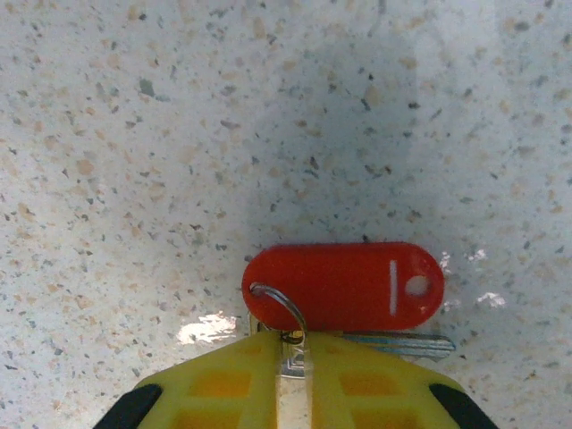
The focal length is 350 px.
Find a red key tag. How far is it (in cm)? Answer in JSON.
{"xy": [376, 286], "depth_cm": 8.1}
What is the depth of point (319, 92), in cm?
7.5
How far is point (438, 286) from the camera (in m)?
0.080
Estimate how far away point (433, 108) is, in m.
0.073
